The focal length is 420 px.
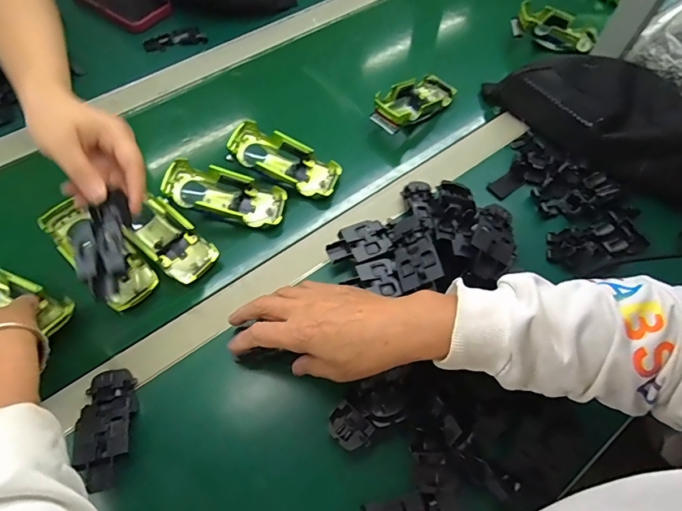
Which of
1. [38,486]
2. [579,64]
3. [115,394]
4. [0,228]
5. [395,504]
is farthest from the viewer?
[0,228]

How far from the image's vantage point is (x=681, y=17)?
0.71m

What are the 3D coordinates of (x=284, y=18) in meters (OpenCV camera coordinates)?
(-0.091, -0.385, 0.680)

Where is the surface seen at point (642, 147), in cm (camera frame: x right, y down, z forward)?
(34.9, -12.5, 48.5)

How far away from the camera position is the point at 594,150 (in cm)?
51.4

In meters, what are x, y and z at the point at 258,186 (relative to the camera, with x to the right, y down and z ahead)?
(-0.099, -0.082, 0.501)

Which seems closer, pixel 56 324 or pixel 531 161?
pixel 56 324

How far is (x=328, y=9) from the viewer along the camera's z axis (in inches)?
27.07

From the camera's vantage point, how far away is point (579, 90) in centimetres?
51.6

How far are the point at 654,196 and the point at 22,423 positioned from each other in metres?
0.64

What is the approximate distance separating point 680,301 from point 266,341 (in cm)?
29.8

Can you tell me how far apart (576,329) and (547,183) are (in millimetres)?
267

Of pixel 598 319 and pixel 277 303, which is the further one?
pixel 277 303

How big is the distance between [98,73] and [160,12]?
5.68 inches

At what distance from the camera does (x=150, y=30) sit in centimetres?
64.5

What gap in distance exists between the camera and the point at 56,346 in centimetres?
40.5

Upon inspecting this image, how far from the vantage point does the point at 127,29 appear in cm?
63.8

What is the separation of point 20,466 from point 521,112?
61.2 centimetres

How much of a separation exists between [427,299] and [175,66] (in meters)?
0.52

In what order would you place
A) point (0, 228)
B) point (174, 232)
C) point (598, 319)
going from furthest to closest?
1. point (0, 228)
2. point (174, 232)
3. point (598, 319)

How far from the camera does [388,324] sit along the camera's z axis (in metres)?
0.32

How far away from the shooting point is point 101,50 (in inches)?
24.17

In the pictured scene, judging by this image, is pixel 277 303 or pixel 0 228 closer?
pixel 277 303
